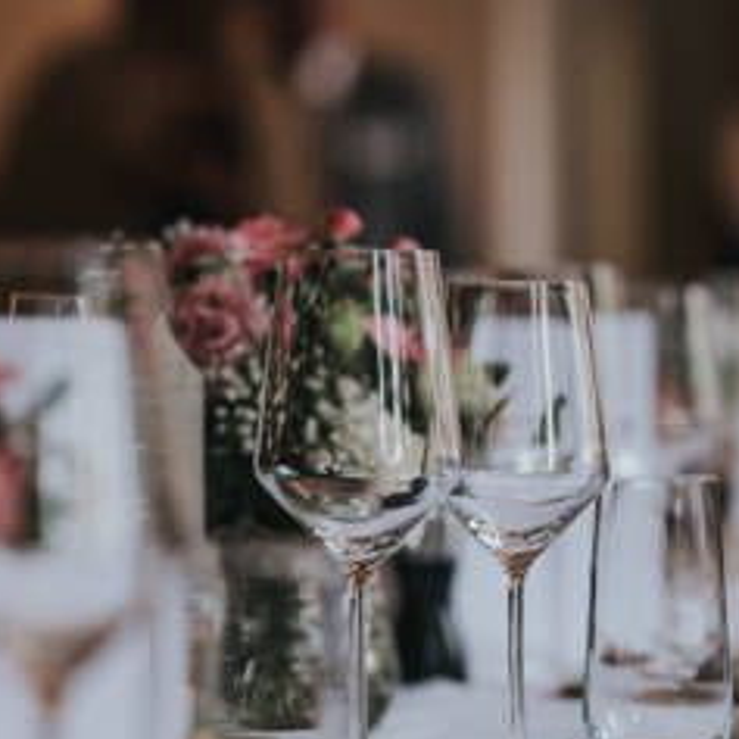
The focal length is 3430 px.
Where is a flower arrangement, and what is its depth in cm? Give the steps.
Location: (229, 441)
Edge pixels: (260, 216), (285, 728)
Span in pixels = √((285 - 260)² + (728 - 216)²) = 513 px
Physical span ≈ 21.8 cm
Distance from the camera = focal length · physical span / span in pixels = 3430 · 21.8 / 513 = 145.8 cm
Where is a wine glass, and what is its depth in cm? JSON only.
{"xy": [48, 516], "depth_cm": 103.7}
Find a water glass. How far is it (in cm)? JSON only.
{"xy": [659, 631], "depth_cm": 137.5}
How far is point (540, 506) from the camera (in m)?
1.426
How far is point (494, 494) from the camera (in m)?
1.426
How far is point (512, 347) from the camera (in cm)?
142.2
